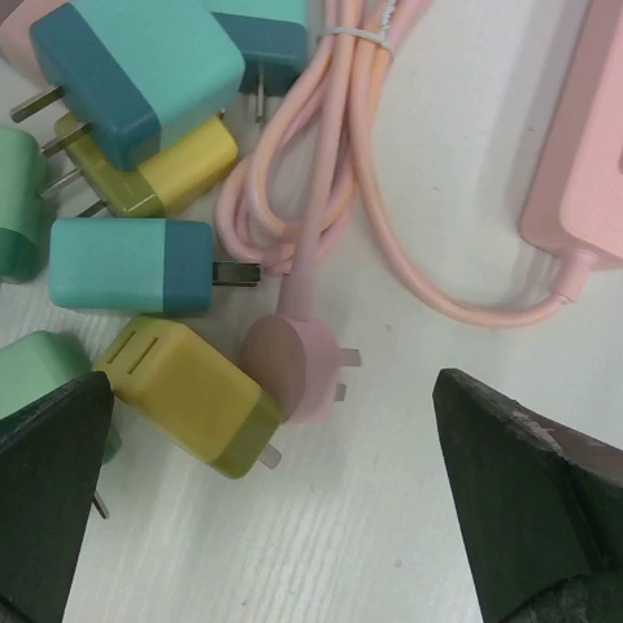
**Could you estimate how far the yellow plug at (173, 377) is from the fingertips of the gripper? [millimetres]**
27 millimeters

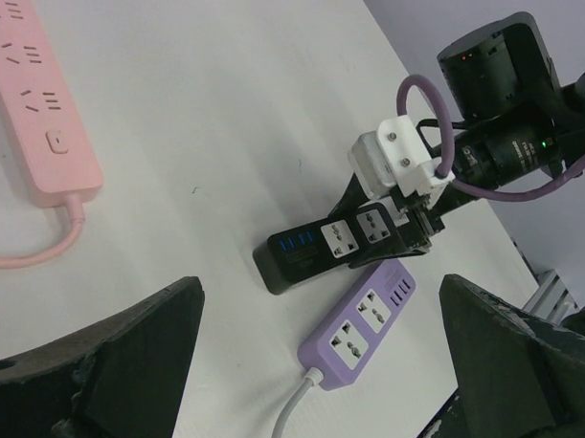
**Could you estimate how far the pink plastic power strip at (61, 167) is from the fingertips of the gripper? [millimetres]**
238 millimeters

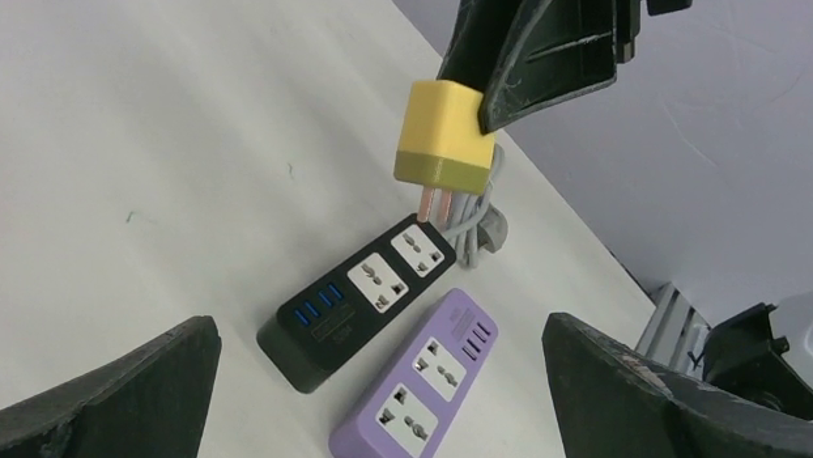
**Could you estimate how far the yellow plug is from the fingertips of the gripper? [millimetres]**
111 millimeters

